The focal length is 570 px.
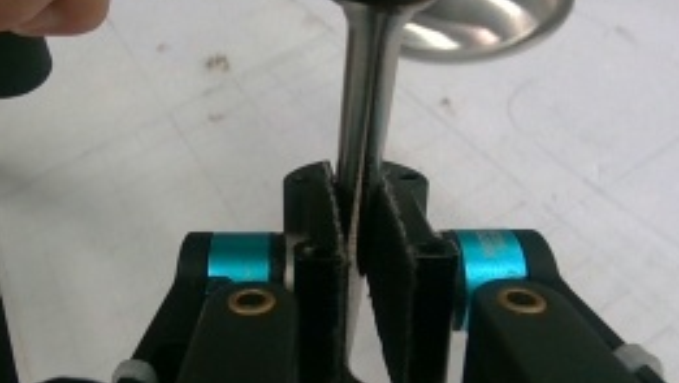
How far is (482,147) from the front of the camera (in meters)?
0.30

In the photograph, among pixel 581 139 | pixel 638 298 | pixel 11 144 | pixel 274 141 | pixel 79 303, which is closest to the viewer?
pixel 638 298

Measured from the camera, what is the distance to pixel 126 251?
0.28 m

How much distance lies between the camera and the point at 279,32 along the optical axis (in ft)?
1.30

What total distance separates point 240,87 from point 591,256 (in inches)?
8.82

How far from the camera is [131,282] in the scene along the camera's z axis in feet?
0.89

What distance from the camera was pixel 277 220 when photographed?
0.940 feet

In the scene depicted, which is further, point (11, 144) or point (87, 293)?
point (11, 144)

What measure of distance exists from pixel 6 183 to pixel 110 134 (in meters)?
0.07

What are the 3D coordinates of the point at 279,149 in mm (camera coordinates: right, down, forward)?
(-34, -24, 319)

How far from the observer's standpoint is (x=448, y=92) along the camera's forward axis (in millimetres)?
334

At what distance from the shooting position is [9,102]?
1.254 feet

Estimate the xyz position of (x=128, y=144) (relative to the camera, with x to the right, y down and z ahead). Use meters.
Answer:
(-0.130, -0.029, 0.338)

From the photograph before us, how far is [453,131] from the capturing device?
0.31 m

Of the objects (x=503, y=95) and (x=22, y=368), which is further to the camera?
(x=503, y=95)

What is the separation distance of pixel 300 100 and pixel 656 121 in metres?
0.19

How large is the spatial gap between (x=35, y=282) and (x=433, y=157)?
21.6 centimetres
